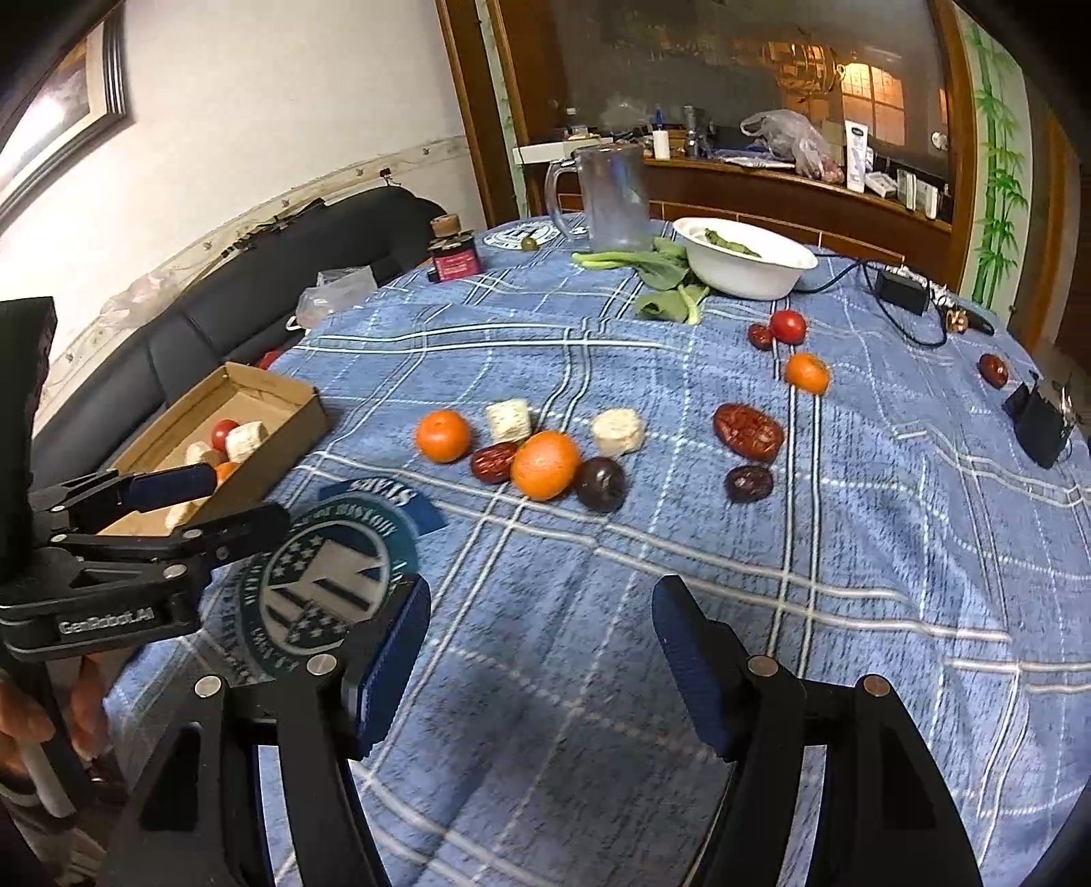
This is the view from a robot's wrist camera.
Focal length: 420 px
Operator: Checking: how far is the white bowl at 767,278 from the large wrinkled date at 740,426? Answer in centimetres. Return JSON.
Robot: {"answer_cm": 20.4}
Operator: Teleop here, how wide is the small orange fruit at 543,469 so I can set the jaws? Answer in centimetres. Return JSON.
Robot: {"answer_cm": 2.9}
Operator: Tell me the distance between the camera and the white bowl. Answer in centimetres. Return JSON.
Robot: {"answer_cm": 30.9}
